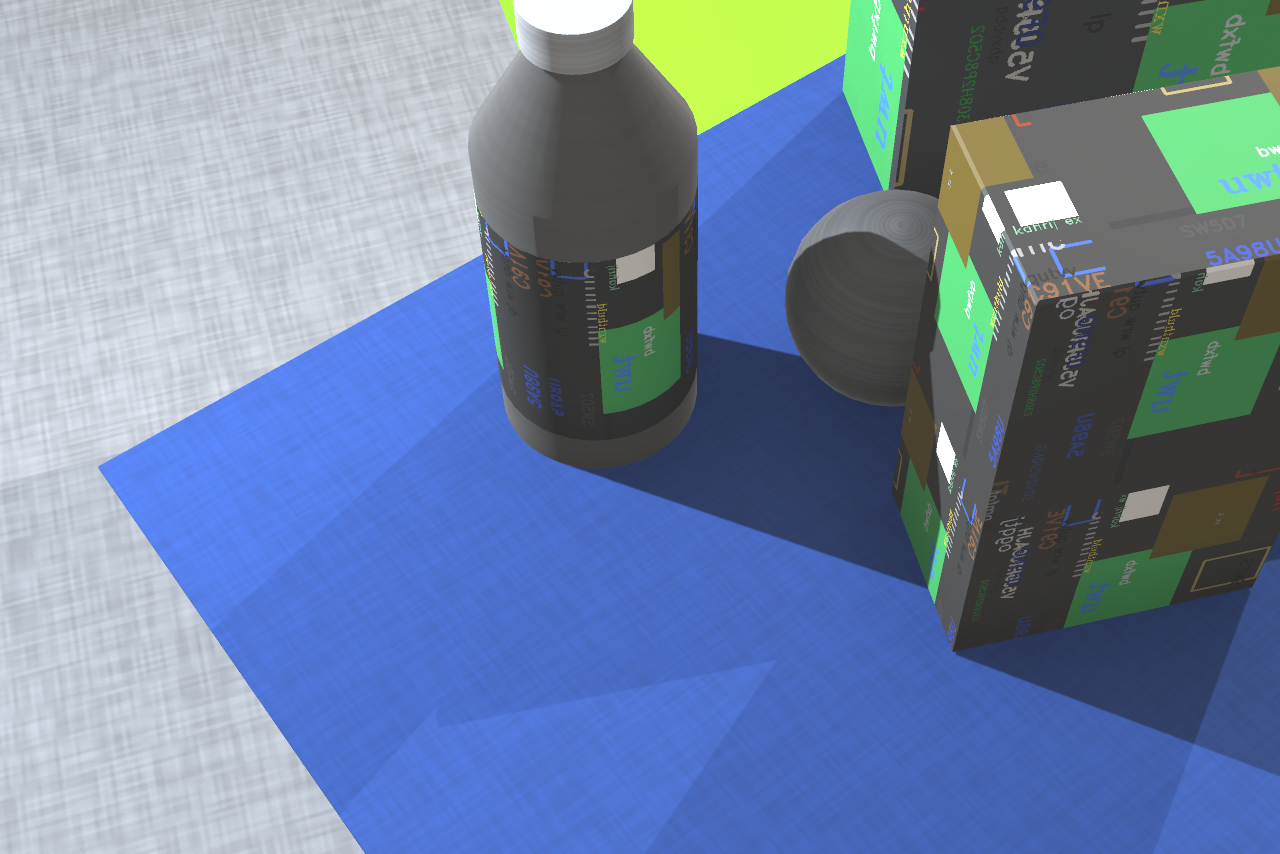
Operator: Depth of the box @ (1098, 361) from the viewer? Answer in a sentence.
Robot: Relative to the camera, the box @ (1098, 361) sits at a depth of 40.9 cm.
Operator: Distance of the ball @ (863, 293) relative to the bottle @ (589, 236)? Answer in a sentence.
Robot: Taking depth into account, the bottle @ (589, 236) and the ball @ (863, 293) are 9.4 cm apart.
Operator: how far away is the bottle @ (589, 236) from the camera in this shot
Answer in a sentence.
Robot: Relative to the camera, the bottle @ (589, 236) sits at a depth of 46.7 cm.
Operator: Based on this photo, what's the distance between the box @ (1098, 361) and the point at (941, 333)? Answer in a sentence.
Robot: The direct distance between the box @ (1098, 361) and the point at (941, 333) works out to 5.9 cm.
